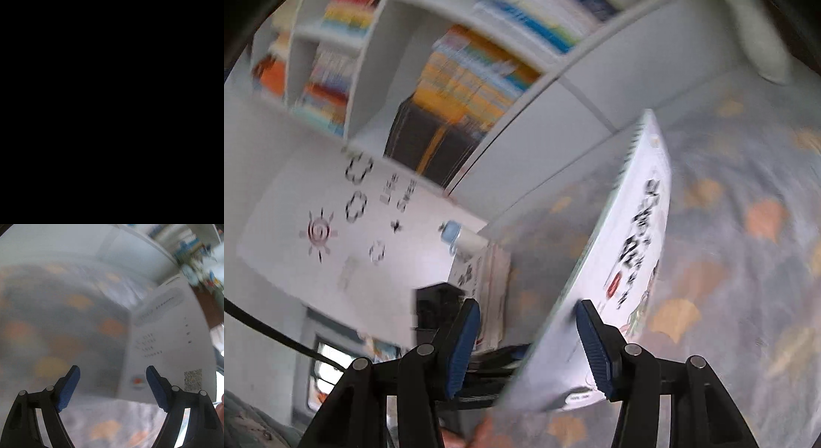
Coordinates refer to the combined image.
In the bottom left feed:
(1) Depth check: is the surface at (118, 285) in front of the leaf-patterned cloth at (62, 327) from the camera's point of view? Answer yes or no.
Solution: No.
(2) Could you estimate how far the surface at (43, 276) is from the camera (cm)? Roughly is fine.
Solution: Estimated at 19 cm.
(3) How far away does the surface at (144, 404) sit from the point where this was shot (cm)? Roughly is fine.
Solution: The depth is 18 cm.
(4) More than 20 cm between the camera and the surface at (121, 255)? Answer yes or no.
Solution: Yes.
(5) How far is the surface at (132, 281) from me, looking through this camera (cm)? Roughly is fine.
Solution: Somewhere near 36 cm.
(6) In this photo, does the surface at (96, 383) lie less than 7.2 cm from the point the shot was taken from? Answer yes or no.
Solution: No.
